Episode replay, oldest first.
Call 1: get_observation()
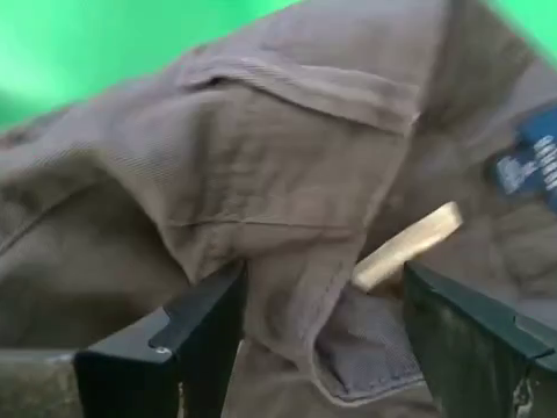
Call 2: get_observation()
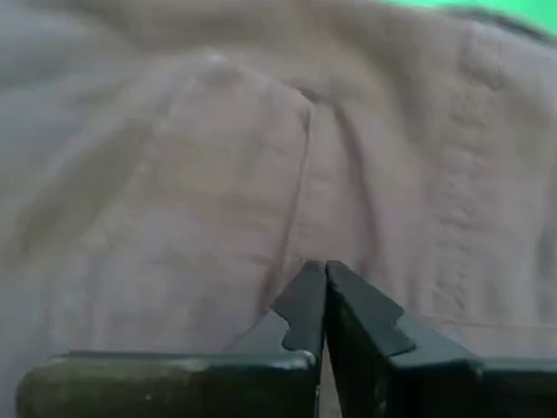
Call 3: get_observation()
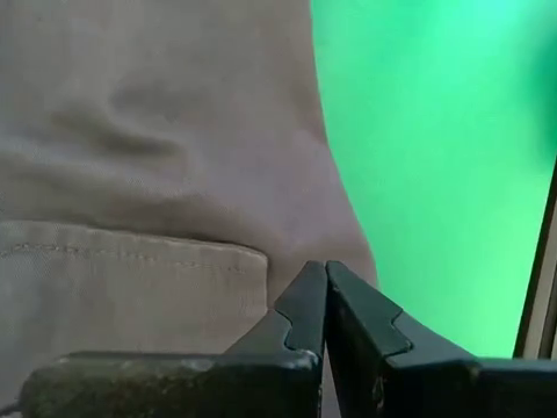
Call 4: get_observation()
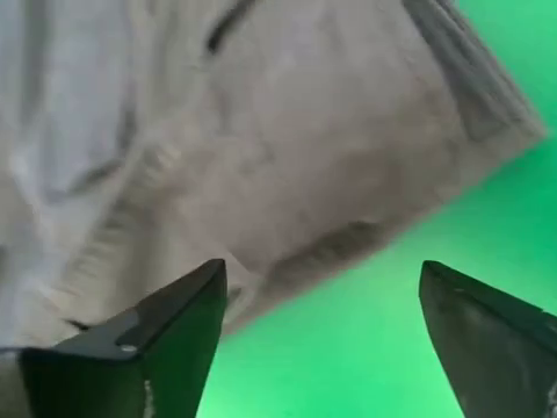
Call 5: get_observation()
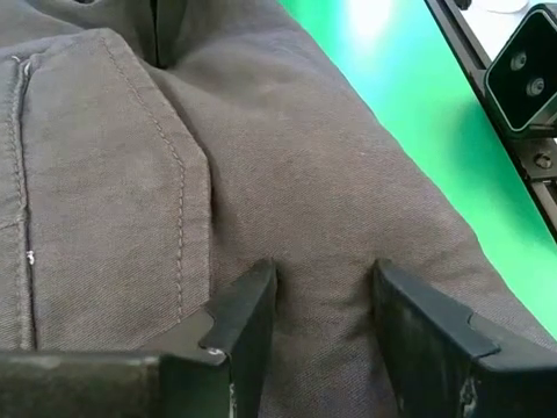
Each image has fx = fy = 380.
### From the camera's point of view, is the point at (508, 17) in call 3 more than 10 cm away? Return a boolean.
true

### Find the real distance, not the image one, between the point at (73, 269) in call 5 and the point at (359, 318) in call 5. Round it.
8 cm

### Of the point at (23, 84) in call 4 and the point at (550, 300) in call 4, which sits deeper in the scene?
The point at (23, 84) in call 4 lies farther out.

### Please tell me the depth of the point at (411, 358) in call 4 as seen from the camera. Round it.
16 cm, roughly.

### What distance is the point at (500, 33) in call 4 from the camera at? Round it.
I'd estimate 12 cm.

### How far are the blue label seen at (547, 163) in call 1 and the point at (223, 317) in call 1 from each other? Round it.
I'd say 14 cm.

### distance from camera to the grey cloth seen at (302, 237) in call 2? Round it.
12 cm or so.

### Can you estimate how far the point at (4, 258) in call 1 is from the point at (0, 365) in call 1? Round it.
Roughly 8 cm.

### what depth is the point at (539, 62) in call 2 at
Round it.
14 cm or so.

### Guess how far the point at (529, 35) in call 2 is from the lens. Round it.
The camera is 14 cm from the point at (529, 35) in call 2.

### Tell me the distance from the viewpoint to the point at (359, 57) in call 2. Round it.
It's roughly 13 cm from the lens.

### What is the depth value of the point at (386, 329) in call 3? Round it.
Close to 6 cm.

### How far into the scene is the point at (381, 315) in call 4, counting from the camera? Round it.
It's 16 cm away.

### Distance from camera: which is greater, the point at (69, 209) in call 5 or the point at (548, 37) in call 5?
the point at (548, 37) in call 5

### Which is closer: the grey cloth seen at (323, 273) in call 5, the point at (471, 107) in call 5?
Should be the grey cloth seen at (323, 273) in call 5.

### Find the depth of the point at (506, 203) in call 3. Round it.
Roughly 18 cm from the viewpoint.

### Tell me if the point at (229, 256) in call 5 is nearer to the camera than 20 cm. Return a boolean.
true

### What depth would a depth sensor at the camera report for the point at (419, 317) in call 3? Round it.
Roughly 17 cm from the viewpoint.

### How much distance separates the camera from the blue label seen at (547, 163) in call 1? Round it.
Its depth is about 15 cm.

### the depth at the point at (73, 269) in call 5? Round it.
It's 11 cm away.

